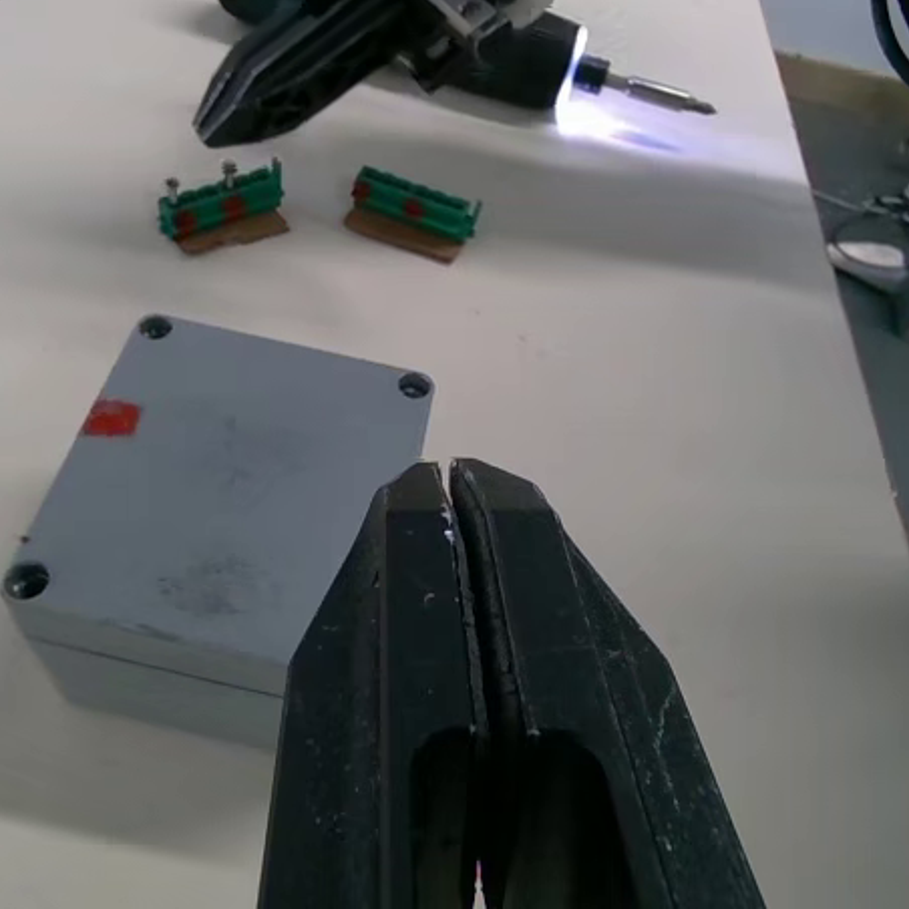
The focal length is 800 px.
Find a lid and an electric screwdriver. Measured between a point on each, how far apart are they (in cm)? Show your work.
Lid: at (230, 479), depth ≈ 16.0 cm
Electric screwdriver: at (632, 91), depth ≈ 39.3 cm
Offset across the image ≈ 23.9 cm
Depth offset = 39.3 - 16.0 = 23.3 cm
Distance = √(offset across the image² + depth offset²) = √(23.9² + 23.3²) = 33.4 cm
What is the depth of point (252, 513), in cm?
15.5
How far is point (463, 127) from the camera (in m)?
0.358
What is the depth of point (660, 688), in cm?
6.2
